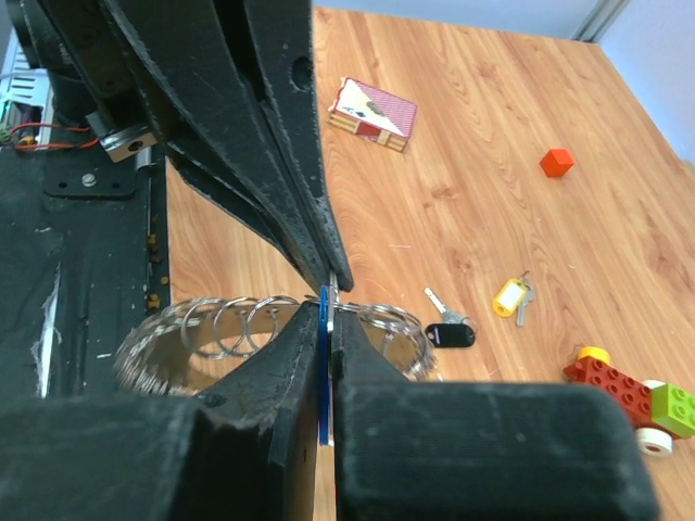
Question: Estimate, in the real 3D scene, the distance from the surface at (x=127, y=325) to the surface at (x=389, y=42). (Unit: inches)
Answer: Estimated: 19.4 inches.

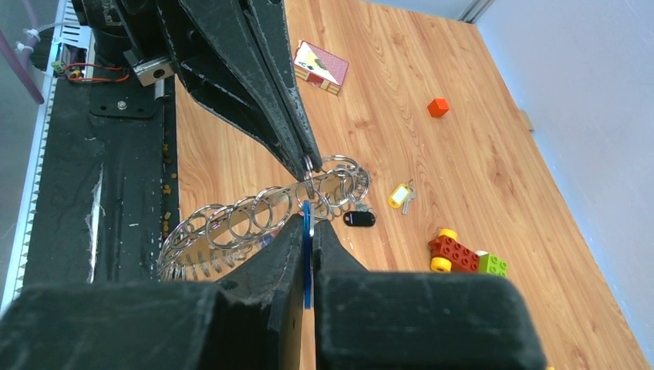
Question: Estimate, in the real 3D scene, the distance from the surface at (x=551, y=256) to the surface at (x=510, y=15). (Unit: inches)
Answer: Estimated: 21.8 inches.

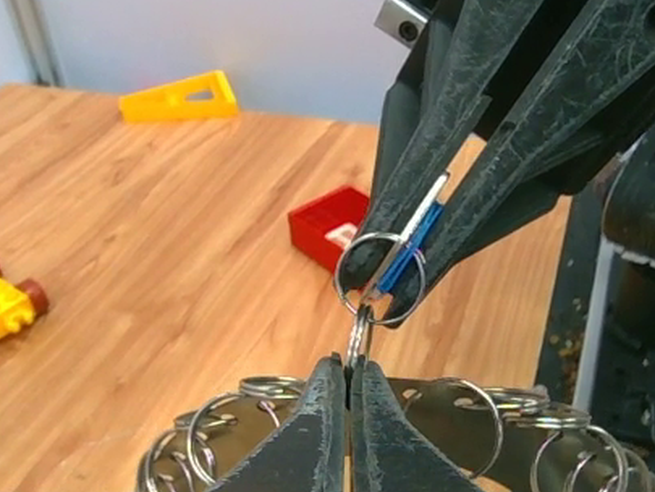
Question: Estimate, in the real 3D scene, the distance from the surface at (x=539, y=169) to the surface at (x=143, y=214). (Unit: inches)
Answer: Estimated: 21.0 inches.

